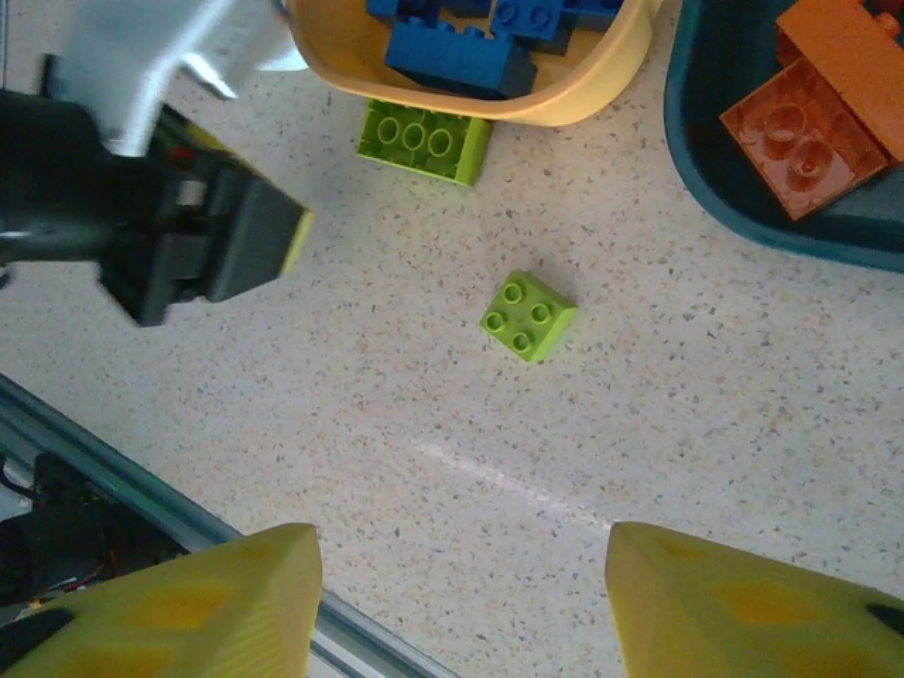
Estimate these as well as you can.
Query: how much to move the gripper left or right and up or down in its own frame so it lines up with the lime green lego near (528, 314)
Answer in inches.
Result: right 1.2 inches, down 1.0 inches
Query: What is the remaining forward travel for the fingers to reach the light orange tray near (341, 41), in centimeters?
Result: 22.6 centimeters
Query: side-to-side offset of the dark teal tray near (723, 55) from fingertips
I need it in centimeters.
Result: right 9.6 centimeters
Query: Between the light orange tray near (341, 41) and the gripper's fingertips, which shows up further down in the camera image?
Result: the gripper's fingertips
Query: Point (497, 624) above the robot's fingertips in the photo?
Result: no
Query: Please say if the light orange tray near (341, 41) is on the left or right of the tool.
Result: left
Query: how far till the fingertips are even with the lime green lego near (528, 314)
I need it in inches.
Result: 6.4 inches
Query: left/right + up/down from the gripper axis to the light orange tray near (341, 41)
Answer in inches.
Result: left 2.2 inches, up 3.4 inches
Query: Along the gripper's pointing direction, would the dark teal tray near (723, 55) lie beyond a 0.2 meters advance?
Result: no
